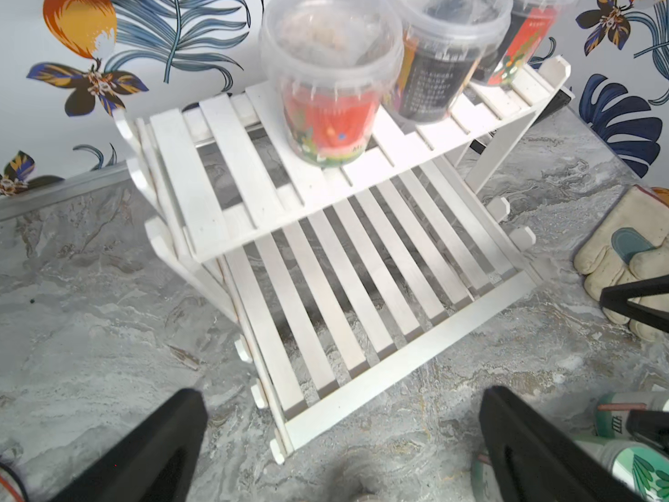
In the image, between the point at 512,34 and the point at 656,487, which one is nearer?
the point at 512,34

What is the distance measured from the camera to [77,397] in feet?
1.254

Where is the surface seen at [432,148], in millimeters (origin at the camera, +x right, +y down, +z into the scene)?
(66, -65, 201)

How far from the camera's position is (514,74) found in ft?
0.707

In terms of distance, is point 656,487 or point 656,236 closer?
point 656,487

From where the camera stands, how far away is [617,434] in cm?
35.9

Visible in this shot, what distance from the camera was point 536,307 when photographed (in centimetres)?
44.8

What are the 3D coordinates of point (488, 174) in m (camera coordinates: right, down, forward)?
(0.163, -0.076, 0.314)

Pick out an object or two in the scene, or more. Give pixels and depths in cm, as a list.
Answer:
- shelf [338, 285]: 32.1 cm
- dark-labelled tub [442, 72]: 16.3 cm
- seed container [329, 87]: 12.6 cm

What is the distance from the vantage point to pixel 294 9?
14.5 centimetres

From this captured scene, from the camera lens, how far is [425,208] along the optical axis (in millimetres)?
352

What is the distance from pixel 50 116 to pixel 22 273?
20.7cm

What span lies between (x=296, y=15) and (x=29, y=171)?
56.1 cm

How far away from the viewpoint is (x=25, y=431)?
1.205ft

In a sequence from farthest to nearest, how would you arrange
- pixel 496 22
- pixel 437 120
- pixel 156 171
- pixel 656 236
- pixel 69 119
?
pixel 656 236
pixel 69 119
pixel 437 120
pixel 156 171
pixel 496 22

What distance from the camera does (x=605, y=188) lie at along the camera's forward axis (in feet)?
1.762

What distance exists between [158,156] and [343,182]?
4.49 inches

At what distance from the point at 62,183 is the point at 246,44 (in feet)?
1.176
